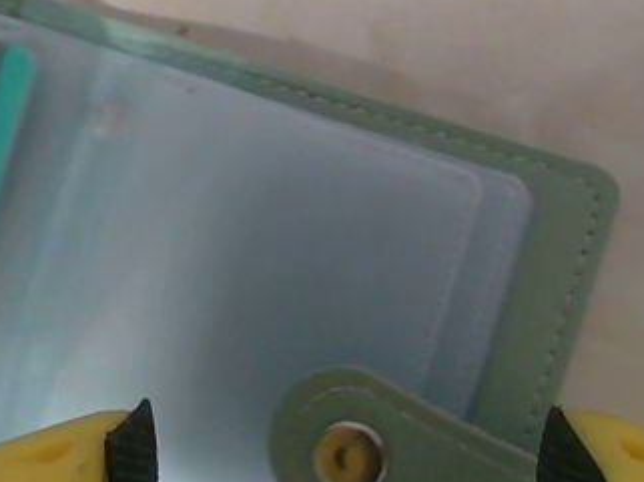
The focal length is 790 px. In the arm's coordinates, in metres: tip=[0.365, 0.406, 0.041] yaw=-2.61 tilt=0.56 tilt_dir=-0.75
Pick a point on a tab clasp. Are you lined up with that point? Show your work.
Tab clasp: pixel (382, 466)
Spot straight below the gripper: (369, 412)
Offset right in the image ≈ 0.001 m
Offset up in the image ≈ -0.008 m
Image right, in the arm's axes = (cos(yaw), sin(yaw)) = (cos(-2.61), sin(-2.61)) = (-0.862, -0.507)
Image up, in the arm's axes = (-sin(yaw), cos(yaw)) = (0.507, -0.862)
Move = offset right · image right + offset up · image up = 0.001 · (-0.862, -0.507) + (-0.008) · (0.507, -0.862) = (-0.005, 0.006) m
Target = tip + move = (0.365, 0.406) + (-0.005, 0.006) = (0.360, 0.412) m
Length of the move = √((-0.005)² + 0.006²) = 0.008 m
Lined up (within 0.02 m)? 0.008 < 0.02, so yes
